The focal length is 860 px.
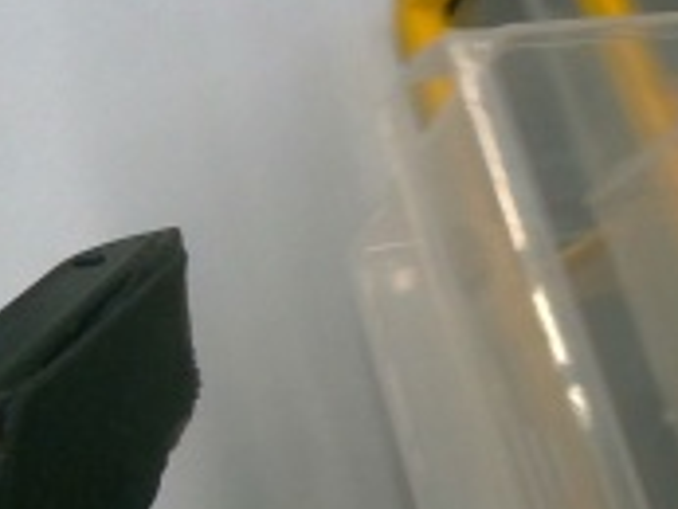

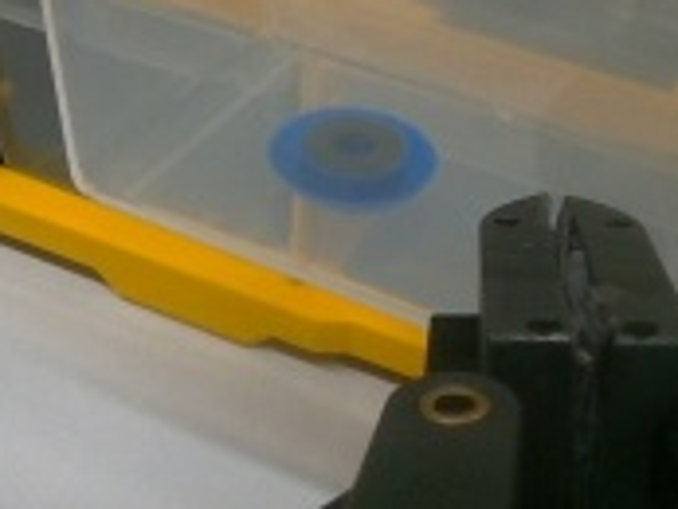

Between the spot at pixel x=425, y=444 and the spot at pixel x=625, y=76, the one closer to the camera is the spot at pixel x=425, y=444.
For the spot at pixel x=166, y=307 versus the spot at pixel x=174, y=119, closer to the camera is the spot at pixel x=174, y=119.
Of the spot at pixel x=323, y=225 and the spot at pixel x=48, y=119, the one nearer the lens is the spot at pixel x=323, y=225.
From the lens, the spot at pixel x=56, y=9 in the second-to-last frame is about 0.318 m away.
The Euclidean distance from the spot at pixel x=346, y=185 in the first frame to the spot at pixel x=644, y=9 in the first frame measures 0.134 m.
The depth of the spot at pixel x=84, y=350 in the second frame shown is 0.278 m.
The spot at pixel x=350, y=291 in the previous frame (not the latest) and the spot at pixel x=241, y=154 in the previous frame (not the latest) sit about 0.064 m from each other.
